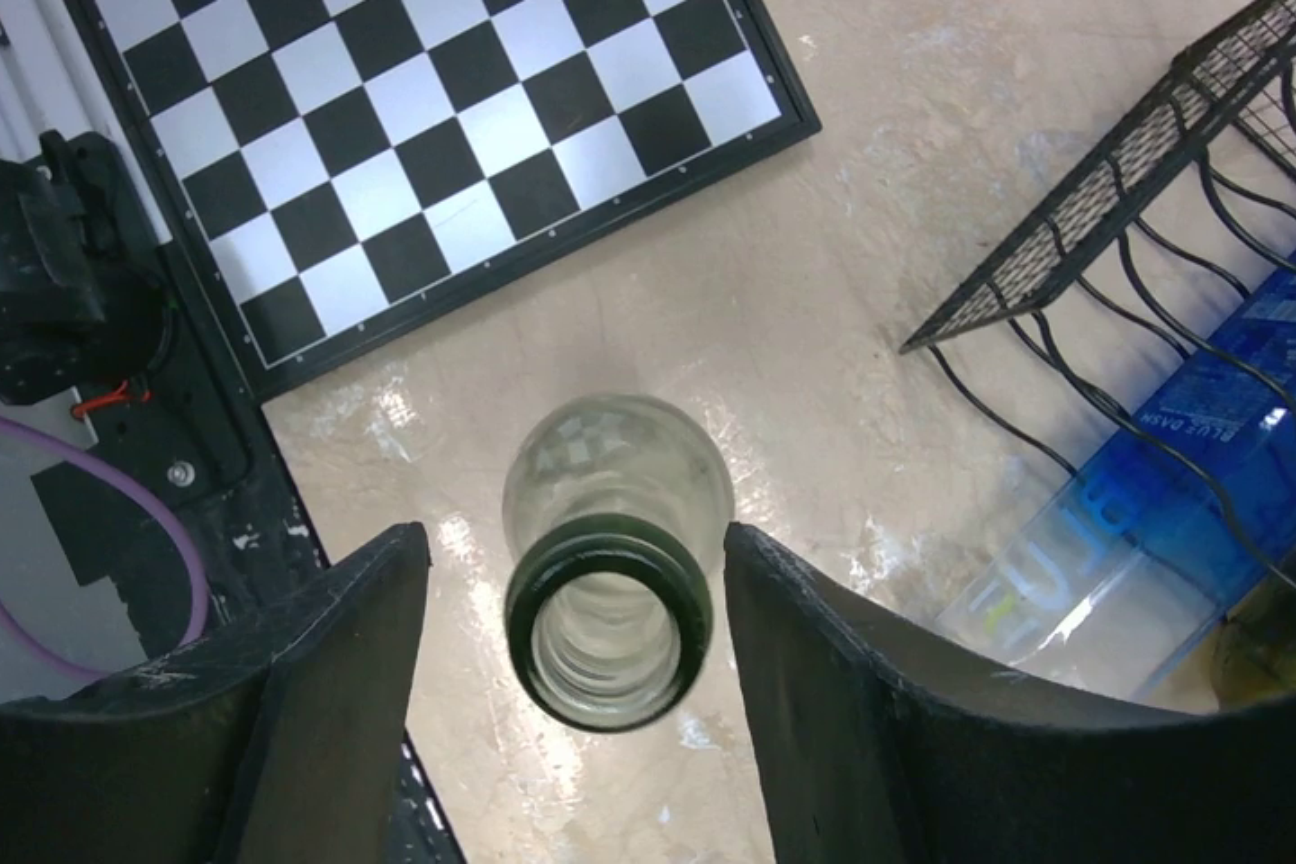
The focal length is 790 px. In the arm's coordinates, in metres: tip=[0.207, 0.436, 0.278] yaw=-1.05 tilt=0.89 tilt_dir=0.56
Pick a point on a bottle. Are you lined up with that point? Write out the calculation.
Bottle: at (594, 535)
Spot straight below the gripper: (569, 580)
Offset right in the image ≈ 0.005 m
Offset up in the image ≈ 0.010 m
Image right, in the arm's axes = (cos(yaw), sin(yaw)) = (cos(-1.05), sin(-1.05)) = (0.498, -0.867)
Image up, in the arm's axes = (-sin(yaw), cos(yaw)) = (0.867, 0.498)
Move = offset right * image right + offset up * image up = 0.005 * (0.498, -0.867) + 0.010 * (0.867, 0.498) = (0.011, 0.001) m
Goal = tip + move = (0.207, 0.436) + (0.011, 0.001) = (0.218, 0.437) m
Length of the move = sqrt(0.011^2 + 0.001^2) = 0.011 m
Lined up (within 0.02 m)? 0.011 < 0.02, so yes
